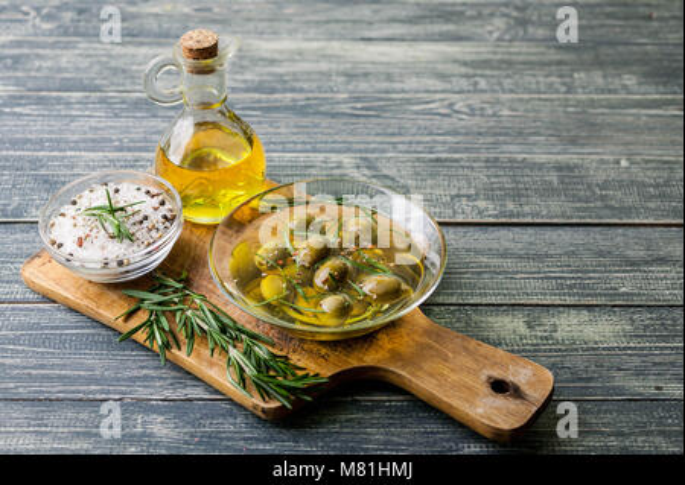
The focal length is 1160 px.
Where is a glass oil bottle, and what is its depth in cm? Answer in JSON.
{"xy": [204, 131], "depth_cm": 86.5}
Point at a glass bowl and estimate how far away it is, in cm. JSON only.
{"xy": [328, 193], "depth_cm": 88.1}
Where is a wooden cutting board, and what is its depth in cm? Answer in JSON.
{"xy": [369, 356], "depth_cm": 78.1}
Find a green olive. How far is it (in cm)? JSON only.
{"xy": [384, 289], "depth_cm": 79.0}
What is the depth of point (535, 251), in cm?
90.1
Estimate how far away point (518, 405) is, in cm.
74.9
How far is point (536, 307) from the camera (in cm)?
85.3
